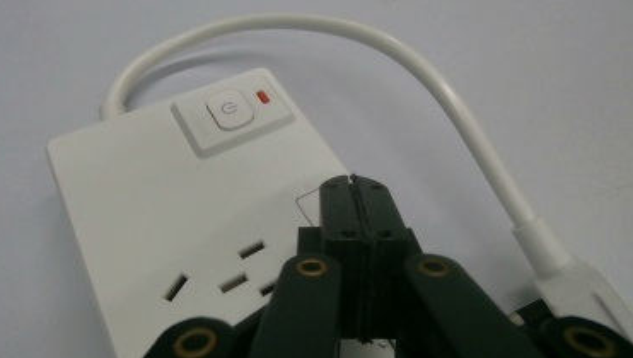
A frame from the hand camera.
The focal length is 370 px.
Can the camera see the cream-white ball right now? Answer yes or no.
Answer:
No
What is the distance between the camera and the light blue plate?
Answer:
Can't see any light blue plate
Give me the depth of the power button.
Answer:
133 mm
